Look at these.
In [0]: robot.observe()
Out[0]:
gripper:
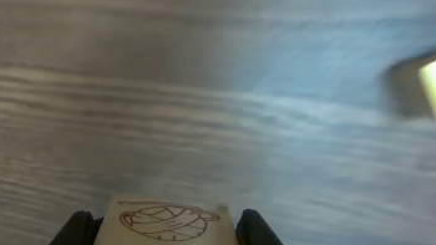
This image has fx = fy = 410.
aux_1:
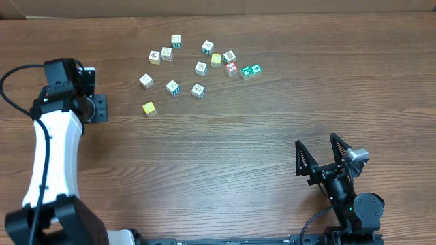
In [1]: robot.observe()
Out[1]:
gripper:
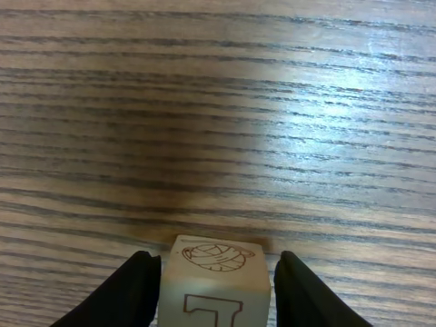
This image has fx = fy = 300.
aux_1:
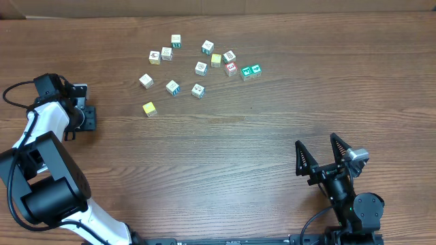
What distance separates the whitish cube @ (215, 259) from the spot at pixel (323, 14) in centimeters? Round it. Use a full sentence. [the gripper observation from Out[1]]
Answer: From the whitish cube @ (215, 259) to the spot at pixel (323, 14) it is 8 centimeters.
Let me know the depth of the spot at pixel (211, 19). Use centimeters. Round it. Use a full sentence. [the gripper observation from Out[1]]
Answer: The depth at the spot at pixel (211, 19) is 10 centimeters.
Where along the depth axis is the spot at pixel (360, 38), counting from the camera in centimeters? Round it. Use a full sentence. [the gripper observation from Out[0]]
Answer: The z-distance from the camera to the spot at pixel (360, 38) is 22 centimeters.
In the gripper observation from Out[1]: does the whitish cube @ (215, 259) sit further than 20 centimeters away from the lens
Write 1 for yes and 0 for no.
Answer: 0
